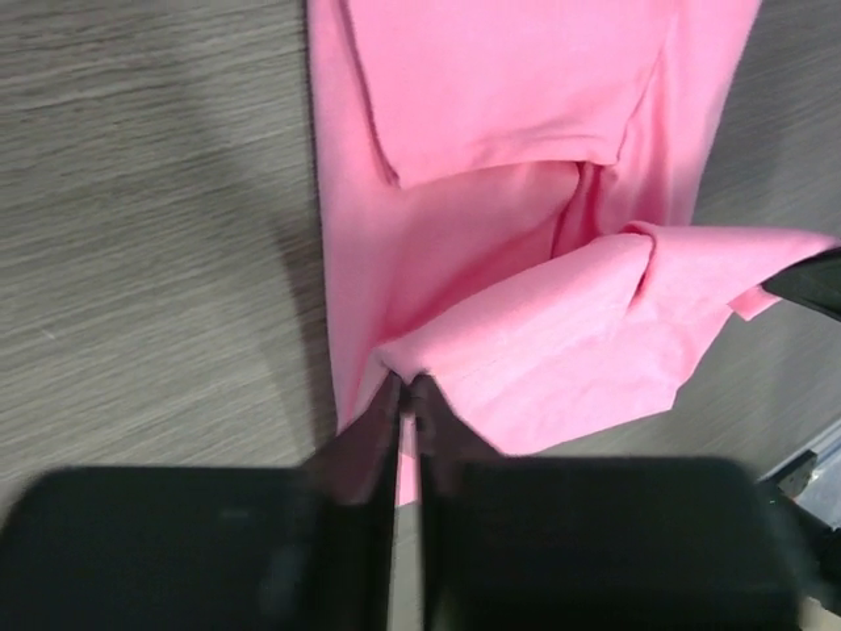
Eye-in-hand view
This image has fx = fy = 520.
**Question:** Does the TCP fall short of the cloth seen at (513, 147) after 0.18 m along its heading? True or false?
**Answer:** false

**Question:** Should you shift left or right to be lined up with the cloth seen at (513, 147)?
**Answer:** Relative to my fingers, the cloth seen at (513, 147) is on my right.

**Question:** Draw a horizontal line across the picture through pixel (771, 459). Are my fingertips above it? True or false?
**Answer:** True.

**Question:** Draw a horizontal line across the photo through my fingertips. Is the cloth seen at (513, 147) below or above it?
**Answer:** The cloth seen at (513, 147) appears above the fingertips in the photo.

